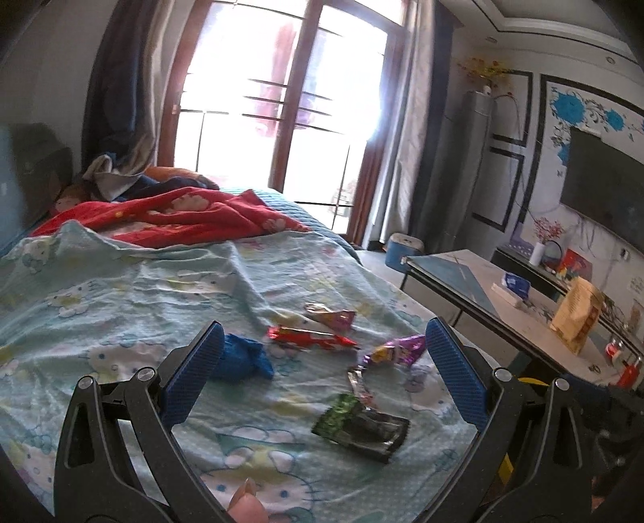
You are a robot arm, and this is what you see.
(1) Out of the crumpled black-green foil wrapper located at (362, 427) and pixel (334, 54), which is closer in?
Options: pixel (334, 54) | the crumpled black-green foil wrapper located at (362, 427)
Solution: the crumpled black-green foil wrapper located at (362, 427)
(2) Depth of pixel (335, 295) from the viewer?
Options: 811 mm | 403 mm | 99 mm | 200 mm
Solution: 403 mm
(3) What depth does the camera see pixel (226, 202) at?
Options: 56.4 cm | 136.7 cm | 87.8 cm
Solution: 56.4 cm
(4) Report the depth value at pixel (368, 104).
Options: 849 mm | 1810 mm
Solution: 1810 mm
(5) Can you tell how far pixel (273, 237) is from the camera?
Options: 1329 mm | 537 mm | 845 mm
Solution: 537 mm
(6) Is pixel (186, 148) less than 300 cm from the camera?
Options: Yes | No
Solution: Yes
